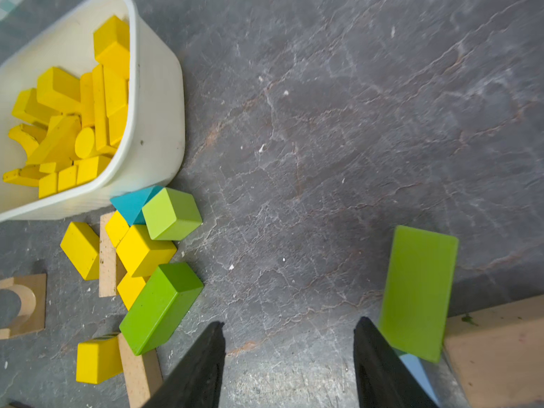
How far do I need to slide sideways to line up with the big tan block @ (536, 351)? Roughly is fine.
Right 11 cm.
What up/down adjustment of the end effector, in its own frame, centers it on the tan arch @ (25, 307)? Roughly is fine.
Down 14 cm.
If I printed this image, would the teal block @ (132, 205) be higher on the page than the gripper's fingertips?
Yes.
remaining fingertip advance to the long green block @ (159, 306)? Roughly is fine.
7 cm.
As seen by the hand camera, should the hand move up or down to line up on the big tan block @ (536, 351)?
Down.
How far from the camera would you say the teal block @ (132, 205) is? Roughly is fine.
21 cm.
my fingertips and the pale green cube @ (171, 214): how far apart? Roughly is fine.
14 cm.
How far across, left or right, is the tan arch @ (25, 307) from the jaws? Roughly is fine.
Left 31 cm.
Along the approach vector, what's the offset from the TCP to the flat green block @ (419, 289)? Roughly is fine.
3 cm.
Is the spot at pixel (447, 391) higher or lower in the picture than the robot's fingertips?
Lower.
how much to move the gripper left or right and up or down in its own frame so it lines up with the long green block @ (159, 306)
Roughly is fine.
Left 10 cm, down 6 cm.
